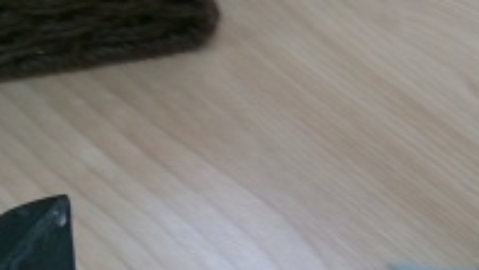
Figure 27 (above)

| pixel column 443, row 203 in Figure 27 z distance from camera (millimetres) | 190 |
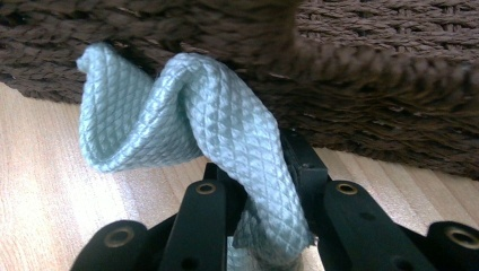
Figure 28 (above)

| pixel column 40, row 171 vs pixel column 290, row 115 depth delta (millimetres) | 35 |
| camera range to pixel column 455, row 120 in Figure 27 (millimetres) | 210 |
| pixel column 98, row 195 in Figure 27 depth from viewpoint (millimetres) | 188 |
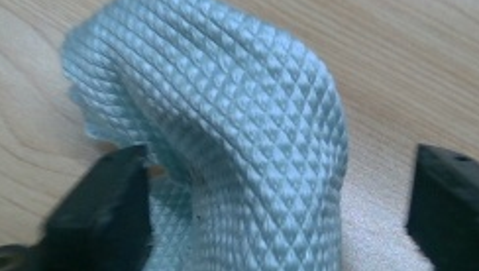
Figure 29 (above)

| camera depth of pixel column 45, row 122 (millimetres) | 139 |
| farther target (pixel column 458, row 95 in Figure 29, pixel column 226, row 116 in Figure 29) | pixel column 458, row 95 in Figure 29 |
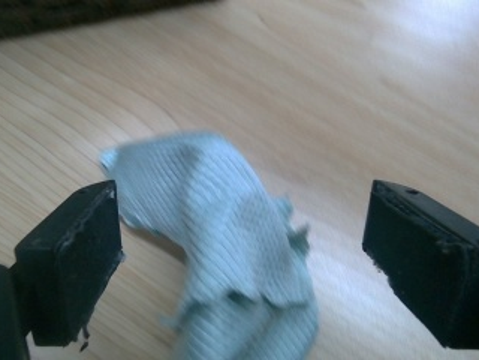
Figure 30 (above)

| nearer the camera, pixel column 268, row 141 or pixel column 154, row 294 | pixel column 154, row 294 |
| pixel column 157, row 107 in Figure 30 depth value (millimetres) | 194 |
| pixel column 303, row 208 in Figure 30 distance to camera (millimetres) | 176 |
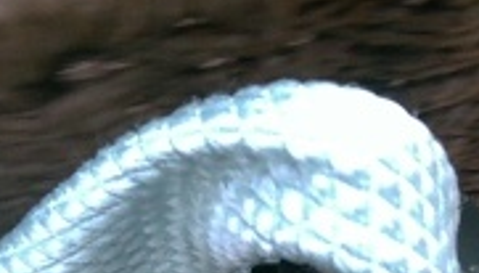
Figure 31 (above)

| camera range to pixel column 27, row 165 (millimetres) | 90 |
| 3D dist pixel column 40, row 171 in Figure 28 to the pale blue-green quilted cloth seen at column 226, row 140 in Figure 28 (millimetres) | 115 |
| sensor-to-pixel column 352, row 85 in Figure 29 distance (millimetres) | 151 |
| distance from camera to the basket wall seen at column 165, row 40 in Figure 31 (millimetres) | 79 |
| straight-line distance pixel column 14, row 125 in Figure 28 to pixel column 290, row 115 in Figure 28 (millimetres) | 151 |
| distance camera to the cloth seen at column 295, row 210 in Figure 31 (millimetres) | 71 |
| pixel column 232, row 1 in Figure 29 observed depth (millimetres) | 161 |
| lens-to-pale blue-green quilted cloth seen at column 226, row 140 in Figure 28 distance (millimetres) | 72 |
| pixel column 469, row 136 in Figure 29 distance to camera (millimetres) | 147 |
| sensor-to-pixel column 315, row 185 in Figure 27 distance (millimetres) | 193 |
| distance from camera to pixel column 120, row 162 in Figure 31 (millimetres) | 77 |
